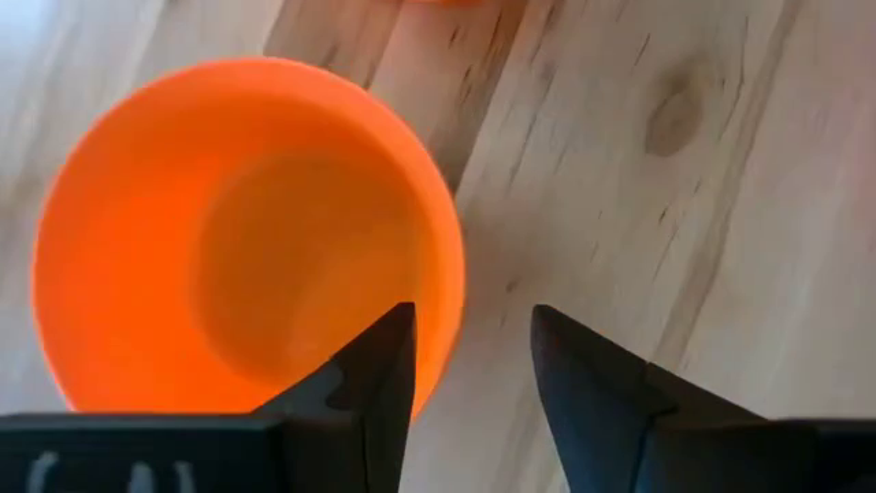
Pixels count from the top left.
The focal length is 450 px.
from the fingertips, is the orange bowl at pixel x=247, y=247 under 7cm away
Nope

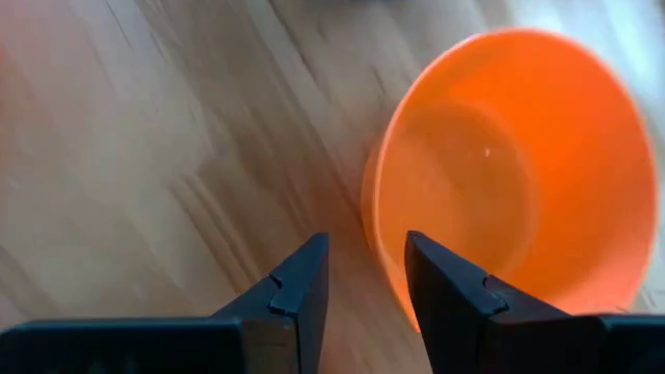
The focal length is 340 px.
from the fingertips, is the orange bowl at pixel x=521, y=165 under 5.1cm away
Nope

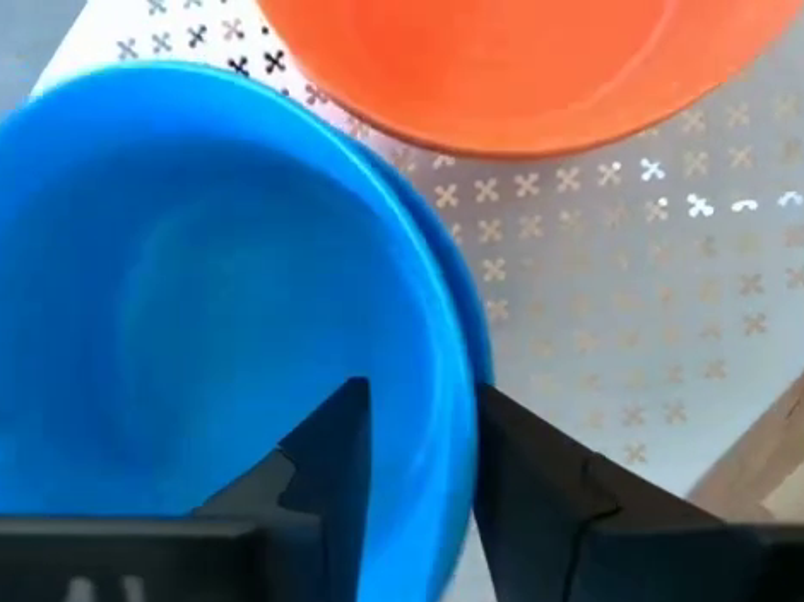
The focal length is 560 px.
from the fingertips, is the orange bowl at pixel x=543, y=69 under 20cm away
Yep

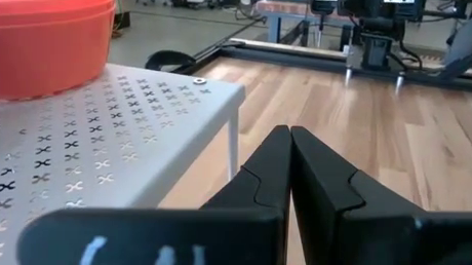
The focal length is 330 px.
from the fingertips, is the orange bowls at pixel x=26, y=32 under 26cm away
Yep

